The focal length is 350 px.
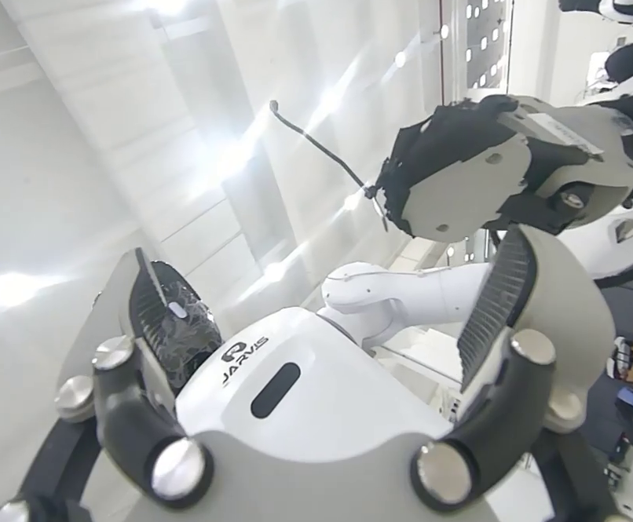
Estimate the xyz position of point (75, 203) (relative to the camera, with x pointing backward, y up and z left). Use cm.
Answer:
(-398.9, 69.3, 279.7)

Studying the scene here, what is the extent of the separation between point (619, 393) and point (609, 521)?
533.7 cm

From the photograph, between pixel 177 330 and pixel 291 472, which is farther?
pixel 177 330

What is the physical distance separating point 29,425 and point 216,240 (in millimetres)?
3006

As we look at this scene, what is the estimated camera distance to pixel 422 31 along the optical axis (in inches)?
238.50

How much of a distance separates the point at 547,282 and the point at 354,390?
354mm

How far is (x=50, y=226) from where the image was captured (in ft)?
12.883

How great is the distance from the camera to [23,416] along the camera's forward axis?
4257 mm

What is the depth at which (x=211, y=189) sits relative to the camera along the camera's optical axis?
476.9cm

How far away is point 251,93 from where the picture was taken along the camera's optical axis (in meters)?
4.523

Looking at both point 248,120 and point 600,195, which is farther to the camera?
point 248,120

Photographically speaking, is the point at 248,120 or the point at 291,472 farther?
the point at 248,120

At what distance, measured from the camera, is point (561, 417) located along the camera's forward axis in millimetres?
76

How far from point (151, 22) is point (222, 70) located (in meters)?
0.914

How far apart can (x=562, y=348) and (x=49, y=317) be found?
520.1 cm

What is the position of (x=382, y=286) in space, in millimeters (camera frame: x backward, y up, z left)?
(-560, -34, -105)

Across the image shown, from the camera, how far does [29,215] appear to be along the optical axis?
3.783 metres

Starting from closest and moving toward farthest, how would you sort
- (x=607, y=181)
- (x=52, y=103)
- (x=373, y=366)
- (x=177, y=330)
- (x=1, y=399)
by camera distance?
(x=607, y=181) → (x=373, y=366) → (x=177, y=330) → (x=52, y=103) → (x=1, y=399)

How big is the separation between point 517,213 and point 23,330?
5201 mm

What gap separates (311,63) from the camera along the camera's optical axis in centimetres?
490.4

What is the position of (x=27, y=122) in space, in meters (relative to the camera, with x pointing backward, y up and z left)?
(-3.511, 1.466, 3.024)

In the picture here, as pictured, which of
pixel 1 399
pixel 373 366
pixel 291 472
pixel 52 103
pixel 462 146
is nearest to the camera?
pixel 291 472

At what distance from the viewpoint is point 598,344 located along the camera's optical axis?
0.081m
